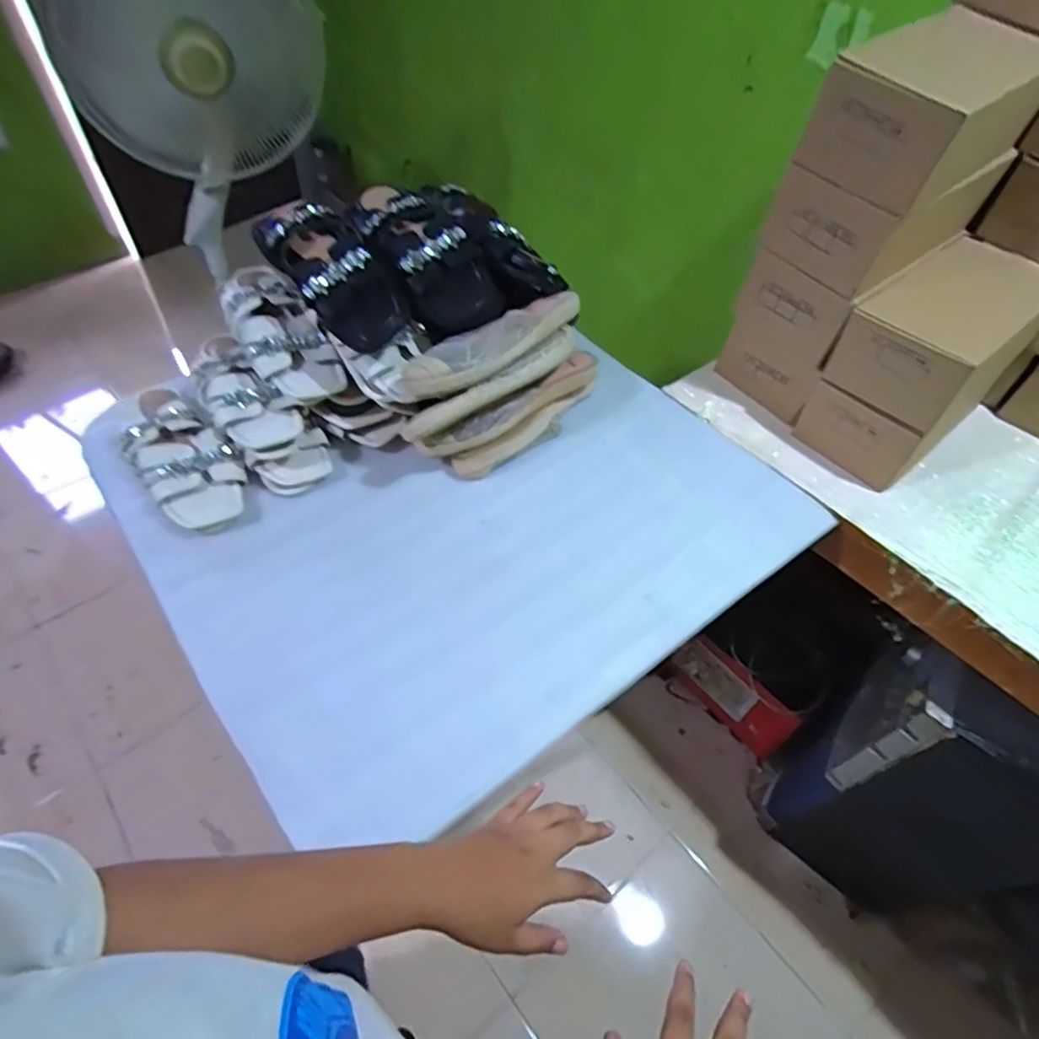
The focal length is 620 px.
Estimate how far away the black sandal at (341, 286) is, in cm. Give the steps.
Endpoints: (277, 213), (388, 345)
Actual size: about 19.2 cm
Apparent size = sqrt((388 - 277)^2 + (345 - 213)^2) = 172 px
Distance from the camera = focal length * actual size / apparent size = 620 * 19.2 / 172 = 69.2 cm
